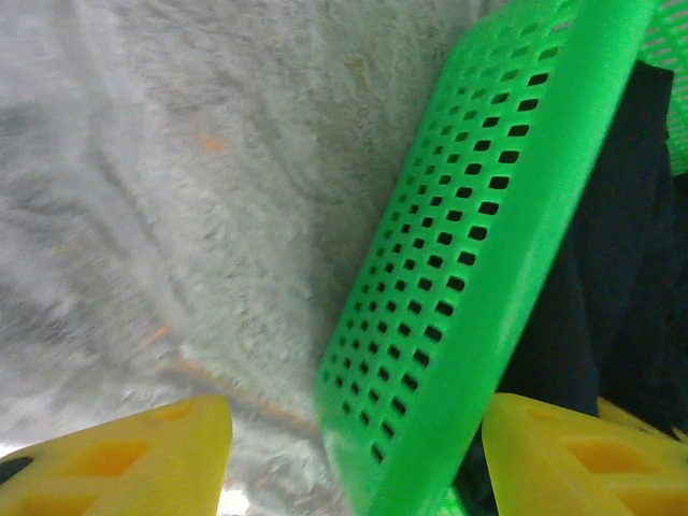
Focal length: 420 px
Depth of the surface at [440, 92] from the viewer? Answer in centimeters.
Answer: Approximately 16.5 cm.
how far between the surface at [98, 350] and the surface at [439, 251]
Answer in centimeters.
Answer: Approximately 11.3 cm.
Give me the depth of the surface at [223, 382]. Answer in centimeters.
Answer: Approximately 16.1 cm.
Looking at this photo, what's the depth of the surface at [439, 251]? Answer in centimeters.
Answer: Approximately 12.4 cm.
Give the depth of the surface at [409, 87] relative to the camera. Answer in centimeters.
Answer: Approximately 17.1 cm.
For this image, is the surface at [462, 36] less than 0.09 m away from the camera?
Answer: No.
